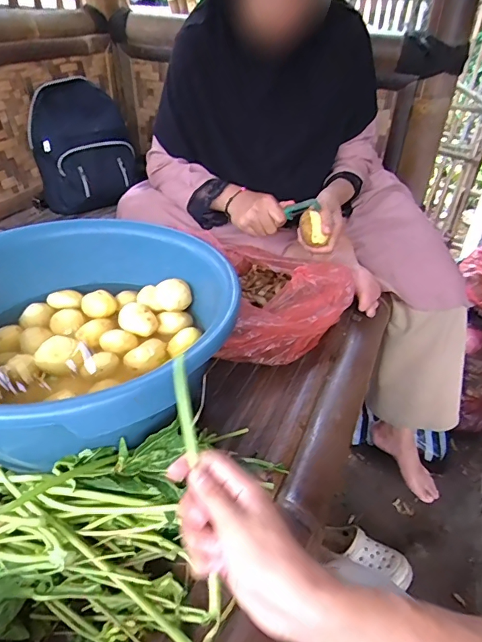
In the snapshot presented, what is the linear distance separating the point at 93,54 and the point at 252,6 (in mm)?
623

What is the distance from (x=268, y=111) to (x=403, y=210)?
1.092 ft

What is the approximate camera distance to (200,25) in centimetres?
75.8

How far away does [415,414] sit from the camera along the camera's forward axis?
3.395 ft

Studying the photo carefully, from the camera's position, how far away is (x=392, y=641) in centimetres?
28.7

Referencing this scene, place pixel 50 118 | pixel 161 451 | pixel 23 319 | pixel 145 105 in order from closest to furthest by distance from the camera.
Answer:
1. pixel 161 451
2. pixel 23 319
3. pixel 50 118
4. pixel 145 105

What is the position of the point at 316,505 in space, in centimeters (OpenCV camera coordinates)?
(8.6, 20.9, 50.4)

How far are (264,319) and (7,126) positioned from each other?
2.609 feet

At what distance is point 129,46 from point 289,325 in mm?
982

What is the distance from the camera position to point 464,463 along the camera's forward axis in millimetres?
1238

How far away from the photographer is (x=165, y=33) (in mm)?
1146

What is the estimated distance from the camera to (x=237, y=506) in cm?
32.9

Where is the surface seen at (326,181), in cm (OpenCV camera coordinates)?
(17.5, -28.7, 91.5)

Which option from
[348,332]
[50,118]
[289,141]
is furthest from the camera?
[50,118]

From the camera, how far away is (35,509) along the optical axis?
16.45 inches

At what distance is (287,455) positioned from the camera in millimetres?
534

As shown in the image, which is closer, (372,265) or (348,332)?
(348,332)

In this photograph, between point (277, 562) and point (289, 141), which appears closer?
point (277, 562)

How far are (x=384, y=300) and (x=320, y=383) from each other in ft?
0.913

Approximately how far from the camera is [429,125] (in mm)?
1027

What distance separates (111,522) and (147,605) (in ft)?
0.268

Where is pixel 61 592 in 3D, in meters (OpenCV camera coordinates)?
(-0.158, 0.239, 0.392)
